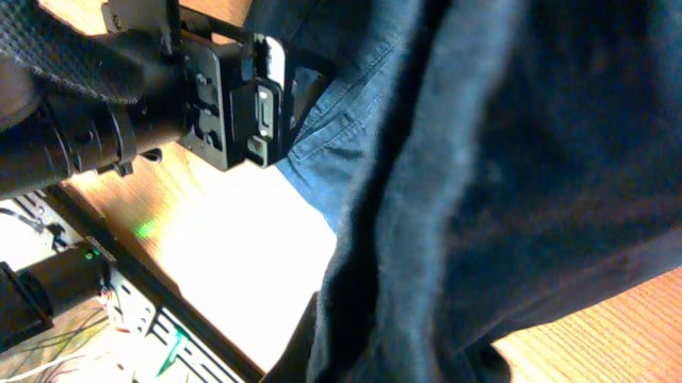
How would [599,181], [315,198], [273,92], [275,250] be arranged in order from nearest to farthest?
[273,92], [599,181], [315,198], [275,250]

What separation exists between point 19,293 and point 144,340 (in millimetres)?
135

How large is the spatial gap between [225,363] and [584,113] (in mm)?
393

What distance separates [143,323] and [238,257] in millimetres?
161

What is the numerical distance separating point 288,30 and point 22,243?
434 millimetres

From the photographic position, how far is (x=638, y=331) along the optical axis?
0.224 meters

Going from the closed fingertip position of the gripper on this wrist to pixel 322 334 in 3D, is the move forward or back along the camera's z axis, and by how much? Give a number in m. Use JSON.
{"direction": "back", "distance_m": 0.024}

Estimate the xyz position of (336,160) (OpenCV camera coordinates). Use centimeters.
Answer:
(-0.1, -2.2, 25.9)

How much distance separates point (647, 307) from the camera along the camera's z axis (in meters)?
0.218

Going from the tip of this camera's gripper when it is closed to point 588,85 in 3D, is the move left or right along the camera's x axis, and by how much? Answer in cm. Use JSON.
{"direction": "right", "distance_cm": 13.5}

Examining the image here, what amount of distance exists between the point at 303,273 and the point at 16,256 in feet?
1.290

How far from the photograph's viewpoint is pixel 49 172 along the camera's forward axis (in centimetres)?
13.6

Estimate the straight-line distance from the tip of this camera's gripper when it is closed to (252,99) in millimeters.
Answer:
120

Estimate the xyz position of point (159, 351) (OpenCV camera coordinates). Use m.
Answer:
(-0.211, 0.192, 0.406)

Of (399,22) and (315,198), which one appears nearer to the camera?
(399,22)

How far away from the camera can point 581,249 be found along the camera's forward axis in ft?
0.633

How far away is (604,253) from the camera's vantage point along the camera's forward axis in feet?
0.634

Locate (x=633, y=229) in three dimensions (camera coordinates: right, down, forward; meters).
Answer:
(0.163, 0.022, 0.189)

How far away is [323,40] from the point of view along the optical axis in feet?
0.801

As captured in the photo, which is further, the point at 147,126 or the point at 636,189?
the point at 636,189

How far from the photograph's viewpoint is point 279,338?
355 millimetres

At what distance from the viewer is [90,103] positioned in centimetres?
14.0

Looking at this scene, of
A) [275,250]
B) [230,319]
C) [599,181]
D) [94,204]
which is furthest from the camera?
[94,204]

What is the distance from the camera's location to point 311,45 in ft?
0.813

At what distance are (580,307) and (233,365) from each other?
33.3 cm

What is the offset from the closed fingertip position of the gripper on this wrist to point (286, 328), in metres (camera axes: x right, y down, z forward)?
(-0.052, 0.104, 0.252)
